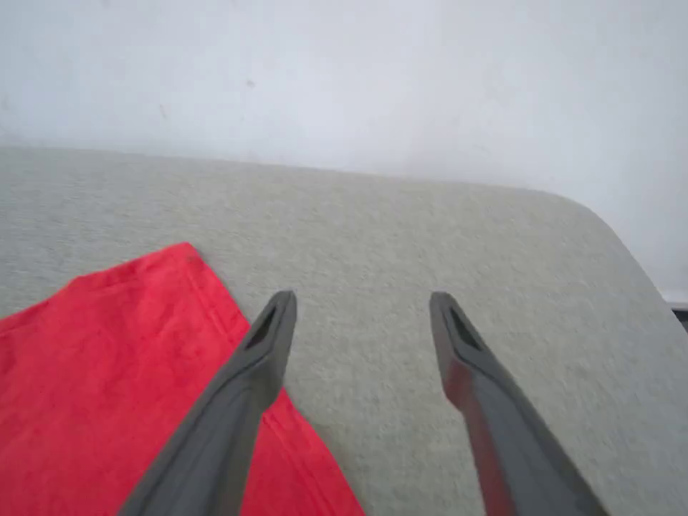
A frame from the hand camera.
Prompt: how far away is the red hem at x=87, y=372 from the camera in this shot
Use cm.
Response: Roughly 20.3 cm.

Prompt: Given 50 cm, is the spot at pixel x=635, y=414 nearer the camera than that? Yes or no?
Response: Yes.

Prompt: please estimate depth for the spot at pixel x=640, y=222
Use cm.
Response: Roughly 56.2 cm.

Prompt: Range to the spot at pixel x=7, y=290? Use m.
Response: Roughly 0.238 m.

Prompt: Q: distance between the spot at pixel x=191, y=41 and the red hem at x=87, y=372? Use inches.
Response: Roughly 15.3 in.

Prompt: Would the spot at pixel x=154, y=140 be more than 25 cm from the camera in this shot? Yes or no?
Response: Yes.

